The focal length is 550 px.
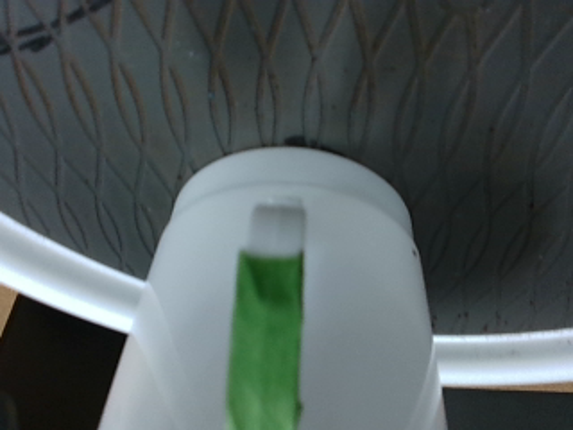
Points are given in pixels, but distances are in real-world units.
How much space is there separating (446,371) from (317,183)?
0.328 ft

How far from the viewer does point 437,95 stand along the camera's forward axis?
111 mm

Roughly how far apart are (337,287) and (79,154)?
0.232 feet

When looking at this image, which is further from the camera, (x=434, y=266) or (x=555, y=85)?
(x=434, y=266)

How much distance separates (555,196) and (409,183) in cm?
3.5

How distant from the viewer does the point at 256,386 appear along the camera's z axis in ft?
0.195

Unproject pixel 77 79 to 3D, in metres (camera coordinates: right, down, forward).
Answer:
(-0.045, -0.028, 0.114)

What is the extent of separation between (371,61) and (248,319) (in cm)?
6.4

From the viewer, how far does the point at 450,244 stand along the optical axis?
0.148 meters

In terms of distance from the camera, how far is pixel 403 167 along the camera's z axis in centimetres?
12.7

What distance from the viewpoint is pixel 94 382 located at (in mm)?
449

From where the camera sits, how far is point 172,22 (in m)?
0.102

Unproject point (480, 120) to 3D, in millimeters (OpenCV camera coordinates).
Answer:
(39, -19, 115)

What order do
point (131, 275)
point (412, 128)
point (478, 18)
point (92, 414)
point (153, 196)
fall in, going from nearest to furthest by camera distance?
1. point (478, 18)
2. point (412, 128)
3. point (153, 196)
4. point (131, 275)
5. point (92, 414)

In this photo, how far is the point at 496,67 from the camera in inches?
4.12

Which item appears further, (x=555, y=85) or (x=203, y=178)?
(x=203, y=178)

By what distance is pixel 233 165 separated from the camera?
0.409ft

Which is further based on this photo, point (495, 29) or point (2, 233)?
point (2, 233)

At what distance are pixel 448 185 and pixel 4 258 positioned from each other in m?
0.120

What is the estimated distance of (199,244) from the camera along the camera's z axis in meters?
0.113

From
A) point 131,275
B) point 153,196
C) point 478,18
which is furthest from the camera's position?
point 131,275

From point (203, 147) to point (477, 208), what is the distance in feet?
0.224

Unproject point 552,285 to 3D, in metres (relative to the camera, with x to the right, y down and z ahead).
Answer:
(0.074, 0.021, 0.158)
